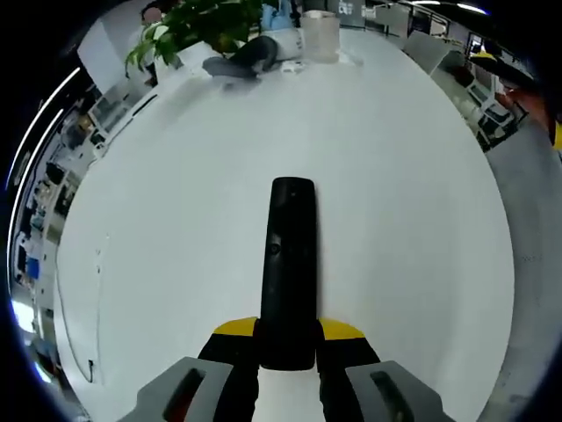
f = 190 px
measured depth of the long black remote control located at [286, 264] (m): 0.12
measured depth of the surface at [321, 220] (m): 0.16
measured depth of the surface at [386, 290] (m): 0.13
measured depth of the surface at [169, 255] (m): 0.16
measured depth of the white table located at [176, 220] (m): 0.18
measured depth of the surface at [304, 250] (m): 0.12
